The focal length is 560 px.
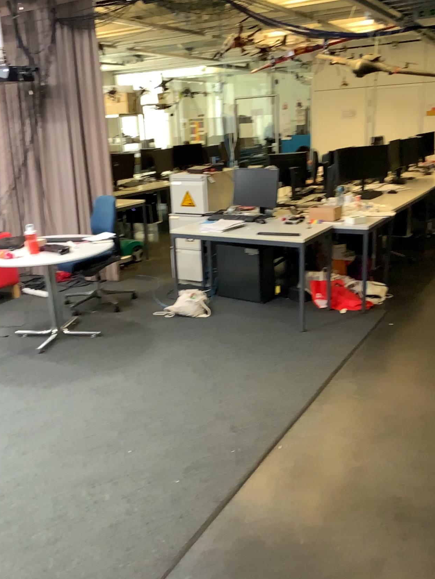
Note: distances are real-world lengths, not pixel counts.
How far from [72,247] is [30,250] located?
1.00 ft

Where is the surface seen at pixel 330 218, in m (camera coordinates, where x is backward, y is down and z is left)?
(-4.70, -0.60, -0.95)

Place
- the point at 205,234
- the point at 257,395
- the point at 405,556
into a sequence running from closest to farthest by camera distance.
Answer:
the point at 405,556
the point at 257,395
the point at 205,234

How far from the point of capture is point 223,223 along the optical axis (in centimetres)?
469

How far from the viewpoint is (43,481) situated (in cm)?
258

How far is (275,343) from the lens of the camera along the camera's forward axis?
13.3 ft

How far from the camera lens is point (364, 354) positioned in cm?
379

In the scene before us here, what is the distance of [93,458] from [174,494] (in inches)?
20.3

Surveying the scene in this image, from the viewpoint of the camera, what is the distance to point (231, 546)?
2.14 m

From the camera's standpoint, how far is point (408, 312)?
4.50m

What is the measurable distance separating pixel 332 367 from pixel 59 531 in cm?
200

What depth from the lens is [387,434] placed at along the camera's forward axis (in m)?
2.83

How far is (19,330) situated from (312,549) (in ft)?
10.3

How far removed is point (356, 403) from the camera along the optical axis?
314 cm

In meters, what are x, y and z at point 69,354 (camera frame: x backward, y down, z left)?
(-3.99, 0.46, 1.07)

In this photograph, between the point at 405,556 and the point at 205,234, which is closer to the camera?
the point at 405,556

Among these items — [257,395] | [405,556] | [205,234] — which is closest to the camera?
[405,556]

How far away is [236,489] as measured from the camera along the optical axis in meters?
2.46

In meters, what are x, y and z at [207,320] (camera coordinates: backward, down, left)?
(-4.56, 0.25, 0.08)

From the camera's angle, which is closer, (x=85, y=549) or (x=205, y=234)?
(x=85, y=549)

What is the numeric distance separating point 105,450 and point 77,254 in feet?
5.37

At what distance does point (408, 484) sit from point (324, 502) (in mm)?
394

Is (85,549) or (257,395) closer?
(85,549)
